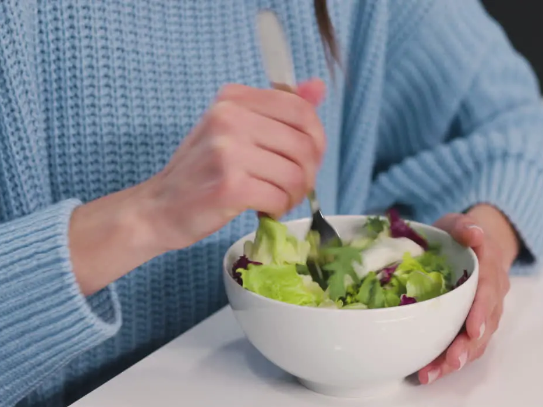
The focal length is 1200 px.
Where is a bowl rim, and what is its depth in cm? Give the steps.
Pixel: (383, 309)
Edge pixels: (224, 271), (477, 271)
Span in the image = 477 - 224 = 253 px
Real span ≈ 15.4 cm
Depth = focal length × real span / span in the image = 1200 × 15.4 / 253 = 73.0 cm
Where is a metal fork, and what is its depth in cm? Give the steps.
Pixel: (286, 82)
Edge pixels: (266, 10), (323, 288)
Span in the image = √((323 - 266)² + (288 - 10)²) = 284 px
Real span ≈ 18.2 cm
Depth = focal length × real span / span in the image = 1200 × 18.2 / 284 = 76.9 cm
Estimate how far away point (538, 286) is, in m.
0.896
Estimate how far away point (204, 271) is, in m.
0.960
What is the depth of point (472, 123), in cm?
110.3
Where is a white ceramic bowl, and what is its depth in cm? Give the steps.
Pixel: (352, 331)
Edge pixels: (245, 334), (467, 314)
Span in the image = √((467 - 245)² + (334 - 314)²) = 223 px
Real span ≈ 13.1 cm
Depth = focal length × real span / span in the image = 1200 × 13.1 / 223 = 70.5 cm
